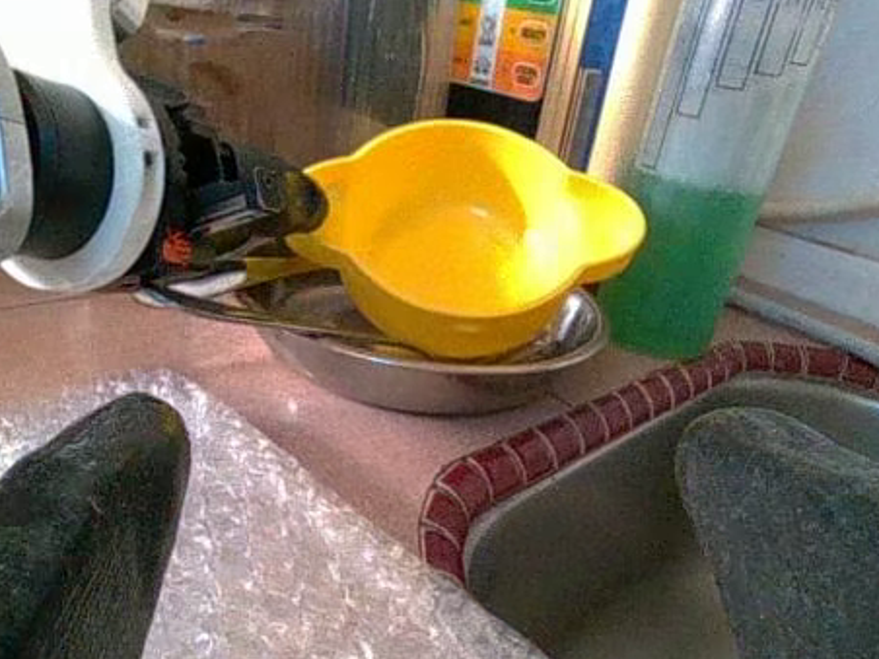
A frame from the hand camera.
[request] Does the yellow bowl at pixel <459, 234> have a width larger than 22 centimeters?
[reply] No.
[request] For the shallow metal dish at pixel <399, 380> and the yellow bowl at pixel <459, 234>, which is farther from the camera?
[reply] Of the shallow metal dish at pixel <399, 380> and the yellow bowl at pixel <459, 234>, the camera is farther from the yellow bowl.
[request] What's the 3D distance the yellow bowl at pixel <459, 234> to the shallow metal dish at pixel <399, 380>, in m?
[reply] The Euclidean distance from the yellow bowl at pixel <459, 234> to the shallow metal dish at pixel <399, 380> measures 0.097 meters.
